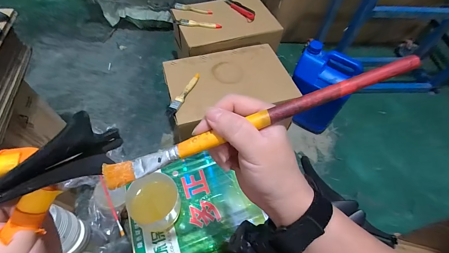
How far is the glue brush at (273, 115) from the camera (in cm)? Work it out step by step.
Edge pixels: (103, 179), (419, 65)
Actual size across the view ≈ 29.0 cm
Size in the image = √((419 − 103)² + (179 − 65)²) = 336 px
Focal length ≈ 230 px
Depth = focal length × actual size ÷ size in the image = 230 × 29.0 ÷ 336 = 19.9 cm
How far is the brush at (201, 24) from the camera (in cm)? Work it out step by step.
Edge pixels: (175, 21), (222, 27)
Actual size across the view ≈ 16.8 cm
Size in the image = √((222 − 175)² + (27 − 21)²) = 47 px
Depth = focal length × actual size ÷ size in the image = 230 × 16.8 ÷ 47 = 82.2 cm
